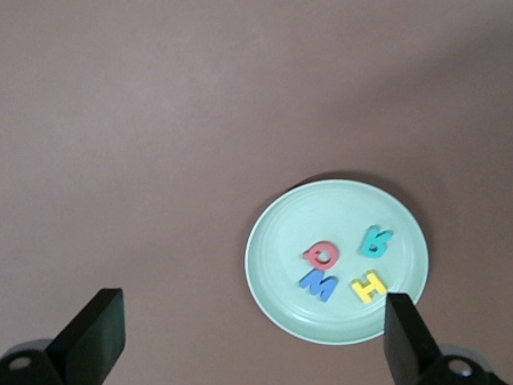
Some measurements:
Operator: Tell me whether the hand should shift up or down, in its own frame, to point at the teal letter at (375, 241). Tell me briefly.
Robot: Move the gripper down.
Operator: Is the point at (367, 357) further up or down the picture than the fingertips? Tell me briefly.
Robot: In the picture, the point at (367, 357) appears further down.
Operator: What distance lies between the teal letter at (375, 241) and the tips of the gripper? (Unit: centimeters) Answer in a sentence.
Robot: The gap from the gripper tips to the teal letter at (375, 241) is around 35.1 cm.
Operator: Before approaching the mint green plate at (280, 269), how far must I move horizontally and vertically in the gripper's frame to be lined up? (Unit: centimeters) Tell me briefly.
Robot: Shift 0.6 cm right and 10.9 cm down.
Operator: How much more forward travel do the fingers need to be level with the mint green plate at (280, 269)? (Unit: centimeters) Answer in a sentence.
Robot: The along-axis distance from the fingertips to the mint green plate at (280, 269) works out to 34.1 cm.
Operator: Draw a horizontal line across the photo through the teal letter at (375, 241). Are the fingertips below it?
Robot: Yes.
